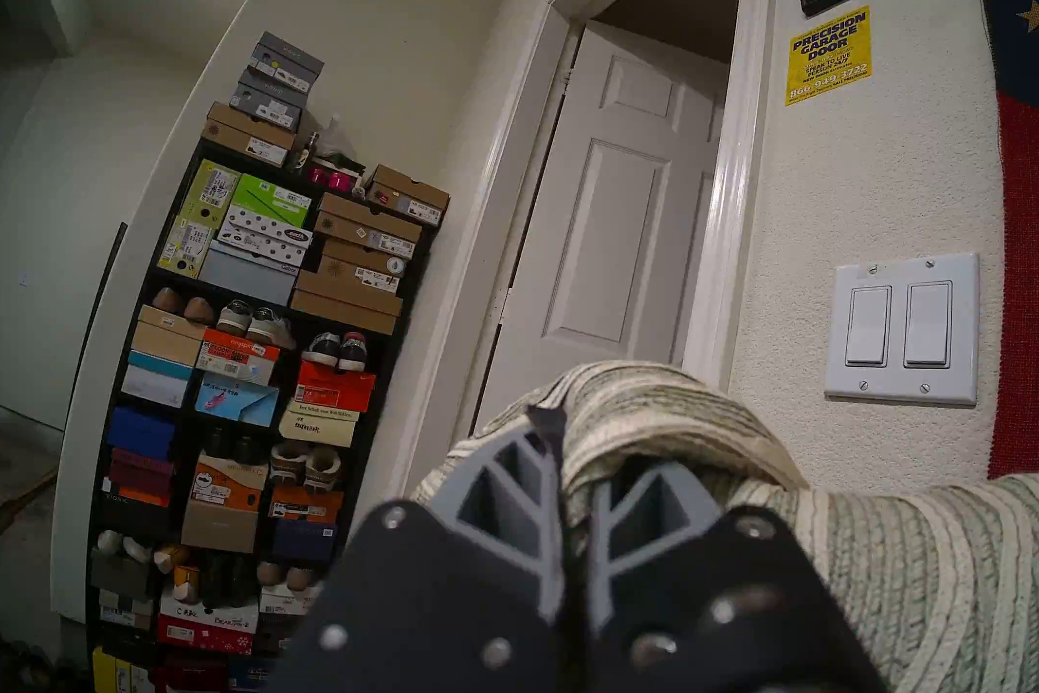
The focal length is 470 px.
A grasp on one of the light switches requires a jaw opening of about 4 inches.
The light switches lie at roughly 13 inches from the camera.
